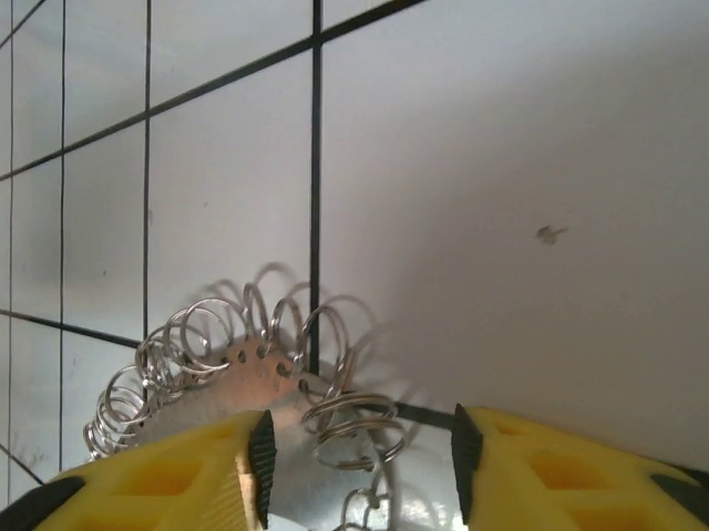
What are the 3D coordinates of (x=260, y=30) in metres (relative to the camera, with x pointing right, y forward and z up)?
(-0.030, 0.140, 0.077)

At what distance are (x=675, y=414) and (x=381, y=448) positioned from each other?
2.48 inches

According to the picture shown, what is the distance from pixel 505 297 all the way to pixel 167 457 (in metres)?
0.069

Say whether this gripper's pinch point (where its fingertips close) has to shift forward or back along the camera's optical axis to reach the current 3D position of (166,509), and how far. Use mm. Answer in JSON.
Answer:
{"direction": "back", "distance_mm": 37}

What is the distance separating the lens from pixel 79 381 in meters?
0.232

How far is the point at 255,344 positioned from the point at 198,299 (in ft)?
0.120

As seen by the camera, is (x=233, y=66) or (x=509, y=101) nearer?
(x=509, y=101)

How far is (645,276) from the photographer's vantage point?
0.075 metres

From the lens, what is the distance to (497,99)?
0.301 ft

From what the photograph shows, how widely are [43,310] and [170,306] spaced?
152mm

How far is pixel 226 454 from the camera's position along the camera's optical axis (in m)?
0.071

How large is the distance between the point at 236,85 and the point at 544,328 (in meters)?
0.124

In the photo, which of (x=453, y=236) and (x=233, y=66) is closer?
(x=453, y=236)

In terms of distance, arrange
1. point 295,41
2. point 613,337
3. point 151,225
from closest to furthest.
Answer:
point 613,337 → point 295,41 → point 151,225

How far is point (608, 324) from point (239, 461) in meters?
0.071

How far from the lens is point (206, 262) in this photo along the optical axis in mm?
158

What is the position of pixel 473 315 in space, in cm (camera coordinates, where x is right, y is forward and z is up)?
(2.6, 9.5, -1.0)

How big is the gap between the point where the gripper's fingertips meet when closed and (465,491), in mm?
26

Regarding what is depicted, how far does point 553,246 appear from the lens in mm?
85

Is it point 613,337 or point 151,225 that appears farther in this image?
point 151,225

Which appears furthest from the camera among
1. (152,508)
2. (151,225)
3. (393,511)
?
(151,225)

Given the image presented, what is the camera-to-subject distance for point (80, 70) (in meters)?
0.233

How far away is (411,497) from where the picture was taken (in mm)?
104

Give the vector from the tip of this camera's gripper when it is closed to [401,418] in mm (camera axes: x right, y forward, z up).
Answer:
(9, 13, -2)

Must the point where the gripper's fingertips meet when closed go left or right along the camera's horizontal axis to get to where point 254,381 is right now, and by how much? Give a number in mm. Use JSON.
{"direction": "left", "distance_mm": 33}

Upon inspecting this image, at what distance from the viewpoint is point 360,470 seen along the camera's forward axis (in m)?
0.112

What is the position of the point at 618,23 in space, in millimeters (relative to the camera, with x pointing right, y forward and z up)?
(48, 78, 44)
